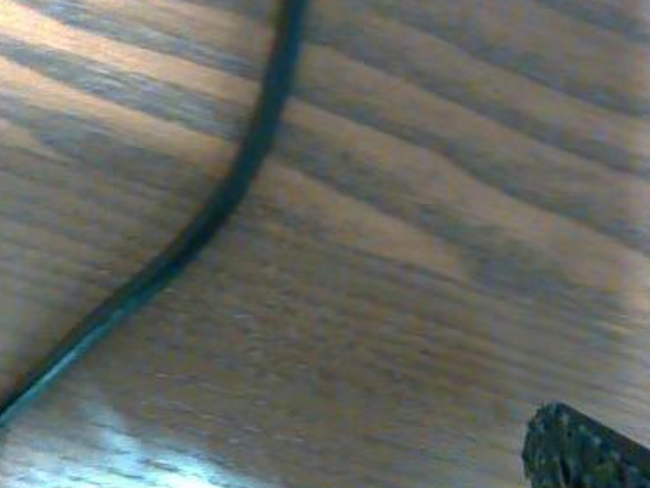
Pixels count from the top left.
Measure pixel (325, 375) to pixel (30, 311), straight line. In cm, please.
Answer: 5.4
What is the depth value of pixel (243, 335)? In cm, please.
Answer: 10.0
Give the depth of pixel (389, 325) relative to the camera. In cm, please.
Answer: 10.4
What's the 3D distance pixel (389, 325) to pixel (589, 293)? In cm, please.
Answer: 3.7
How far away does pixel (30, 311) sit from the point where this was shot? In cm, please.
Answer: 9.4
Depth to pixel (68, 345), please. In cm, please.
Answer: 9.5
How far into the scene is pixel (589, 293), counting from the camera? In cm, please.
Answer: 10.9
